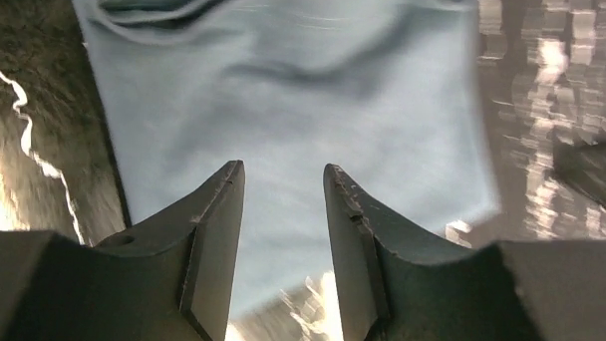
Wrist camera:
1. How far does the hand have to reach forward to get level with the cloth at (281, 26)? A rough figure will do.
around 8 cm
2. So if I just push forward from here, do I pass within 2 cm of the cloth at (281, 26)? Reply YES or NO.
YES
